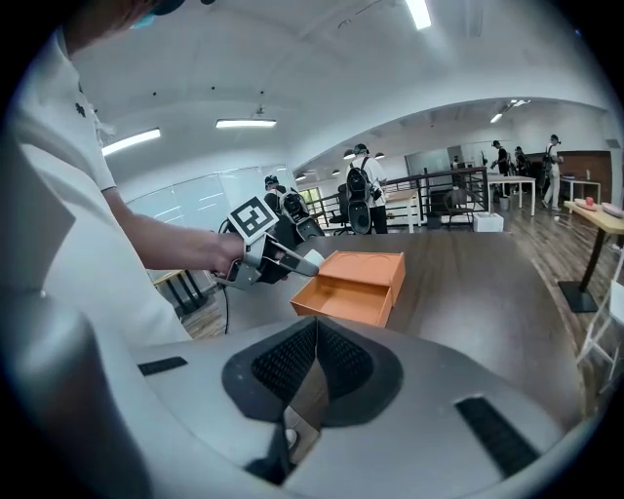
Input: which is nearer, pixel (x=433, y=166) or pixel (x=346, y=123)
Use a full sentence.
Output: Looking at pixel (x=433, y=166) and pixel (x=346, y=123), the camera sits closer to pixel (x=346, y=123).
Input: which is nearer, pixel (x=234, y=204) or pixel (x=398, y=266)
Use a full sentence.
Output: Looking at pixel (x=234, y=204) and pixel (x=398, y=266), the camera sits closer to pixel (x=398, y=266).
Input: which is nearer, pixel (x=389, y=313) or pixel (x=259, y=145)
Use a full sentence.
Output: Looking at pixel (x=389, y=313) and pixel (x=259, y=145), the camera sits closer to pixel (x=389, y=313).
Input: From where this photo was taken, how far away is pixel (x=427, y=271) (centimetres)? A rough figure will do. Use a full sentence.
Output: Seen from the camera, pixel (x=427, y=271) lies at a depth of 39 centimetres.
